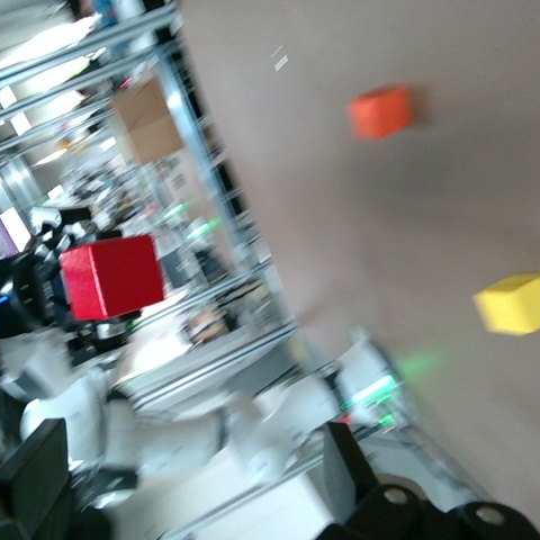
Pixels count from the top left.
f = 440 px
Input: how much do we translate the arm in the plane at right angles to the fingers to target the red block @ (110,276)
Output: left 2.5 inches, then up 1.7 inches
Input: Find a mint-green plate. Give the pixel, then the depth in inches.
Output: mint-green plate not visible
